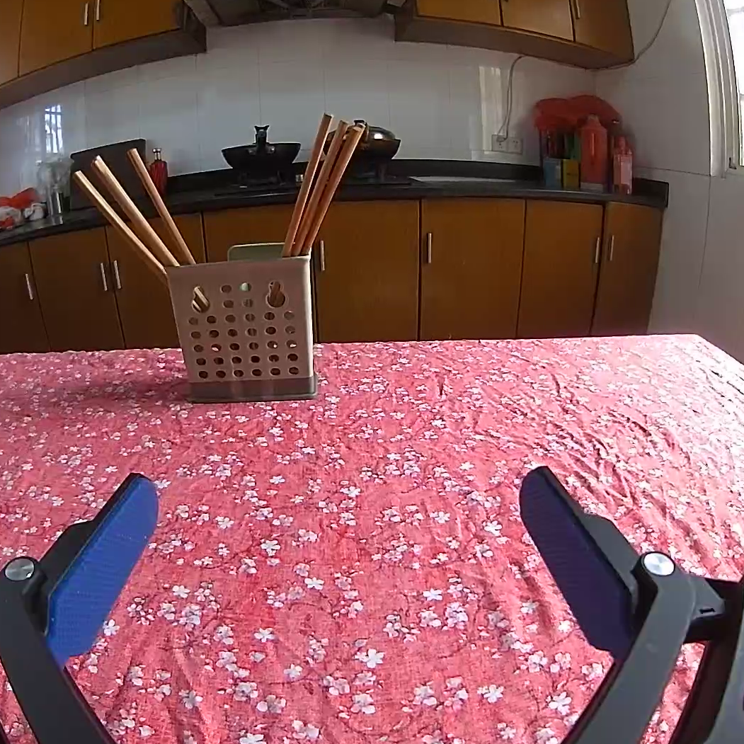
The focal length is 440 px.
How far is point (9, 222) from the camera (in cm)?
164.4
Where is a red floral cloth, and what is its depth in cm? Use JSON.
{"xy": [342, 619], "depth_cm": 20.5}
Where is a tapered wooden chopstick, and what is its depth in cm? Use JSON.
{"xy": [326, 120], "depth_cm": 28.9}
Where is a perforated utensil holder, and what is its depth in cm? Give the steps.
Position in the image: (243, 315)
Edge pixels: (179, 334), (311, 326)
Size in pixels = sqrt((311 - 179)**2 + (334 - 326)**2) = 132 px
Real size ~ 12.6 cm
Distance from the camera = focal length * real size / size in pixels = 440 * 12.6 / 132 = 42.0 cm
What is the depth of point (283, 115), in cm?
177.6
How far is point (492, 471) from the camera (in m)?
0.32
